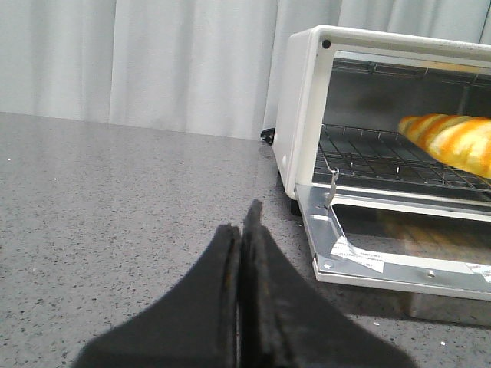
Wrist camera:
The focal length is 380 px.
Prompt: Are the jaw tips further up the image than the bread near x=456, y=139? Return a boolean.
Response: False

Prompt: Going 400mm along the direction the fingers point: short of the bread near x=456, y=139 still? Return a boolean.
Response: False

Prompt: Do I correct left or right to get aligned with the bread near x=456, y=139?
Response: Right

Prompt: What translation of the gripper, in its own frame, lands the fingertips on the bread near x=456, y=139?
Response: 220mm to the right, 38mm down, 278mm forward

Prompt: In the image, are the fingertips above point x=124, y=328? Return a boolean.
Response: True

